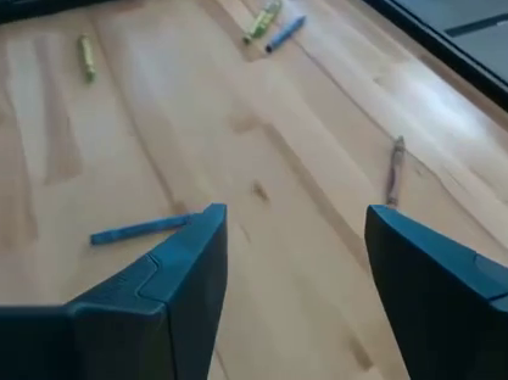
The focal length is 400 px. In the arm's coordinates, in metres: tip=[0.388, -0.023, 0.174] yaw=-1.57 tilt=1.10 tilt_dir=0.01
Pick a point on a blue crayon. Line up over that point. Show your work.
Blue crayon: at (294, 26)
Spot straight below the gripper: below the image
Error right in the image ≈ 0.016 m
Error up in the image ≈ 0.394 m
Image right, in the arm's axes = (cos(yaw), sin(yaw)) = (cos(-1.57), sin(-1.57)) = (0.001, -1.000)
Image up, in the arm's axes = (-sin(yaw), cos(yaw)) = (1.000, 0.001)
Move = error right × image right + error up × image up = 0.016 × (0.001, -1.000) + 0.394 × (1.000, 0.001) = (0.394, -0.016) m
New position = tip + move = (0.388, -0.023) + (0.394, -0.016) = (0.782, -0.039) m
Length of the move = √(0.394² + (-0.016)²) = 0.394 m
Lined up to begin with (within 0.02 m)? 0.394 ≥ 0.02, so no
